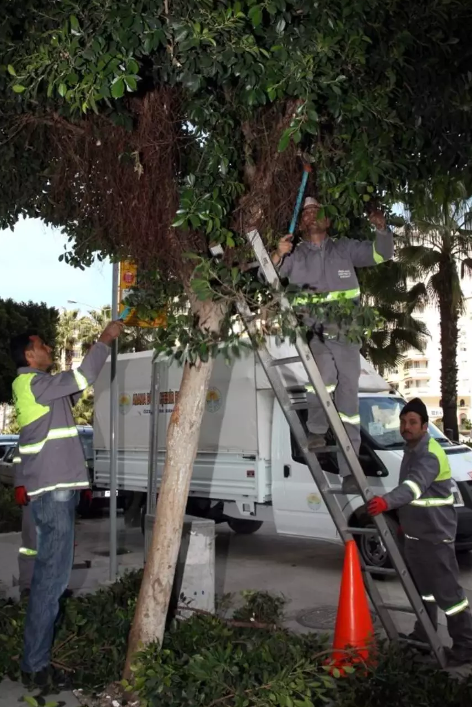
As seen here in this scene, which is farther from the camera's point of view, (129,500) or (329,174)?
(129,500)

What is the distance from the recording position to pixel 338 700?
440 centimetres

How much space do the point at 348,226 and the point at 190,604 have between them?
3.07m

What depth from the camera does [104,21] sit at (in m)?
3.73

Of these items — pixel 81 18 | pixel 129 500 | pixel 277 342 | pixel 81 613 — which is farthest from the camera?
pixel 129 500

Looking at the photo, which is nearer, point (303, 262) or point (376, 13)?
point (376, 13)

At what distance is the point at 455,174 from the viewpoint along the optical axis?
4.79 m

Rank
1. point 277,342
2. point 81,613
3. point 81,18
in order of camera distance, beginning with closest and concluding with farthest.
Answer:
point 81,18
point 277,342
point 81,613

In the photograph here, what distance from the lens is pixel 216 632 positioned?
5.21 meters

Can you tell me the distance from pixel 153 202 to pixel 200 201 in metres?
0.86

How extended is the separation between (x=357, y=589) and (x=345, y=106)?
287cm

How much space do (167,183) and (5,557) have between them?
740cm

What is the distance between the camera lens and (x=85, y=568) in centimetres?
961

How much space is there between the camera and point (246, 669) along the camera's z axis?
442 centimetres

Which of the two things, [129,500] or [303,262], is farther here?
[129,500]

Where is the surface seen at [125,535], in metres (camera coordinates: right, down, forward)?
(-1.79, 2.93, 13.13)

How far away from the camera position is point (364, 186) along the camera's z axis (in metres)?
4.23

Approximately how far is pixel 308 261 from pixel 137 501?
8719mm

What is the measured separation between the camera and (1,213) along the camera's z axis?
561cm

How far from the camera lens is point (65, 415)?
5140 mm

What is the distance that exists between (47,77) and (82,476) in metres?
2.48

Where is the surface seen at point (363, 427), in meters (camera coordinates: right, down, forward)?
(1.48, 0.85, 9.36)

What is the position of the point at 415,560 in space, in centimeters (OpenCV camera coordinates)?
(129, 148, 584)
